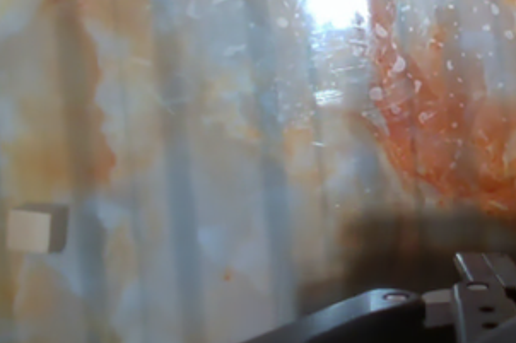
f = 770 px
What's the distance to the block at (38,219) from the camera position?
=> roughly 14.6 in
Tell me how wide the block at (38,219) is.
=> roughly 1.1 in
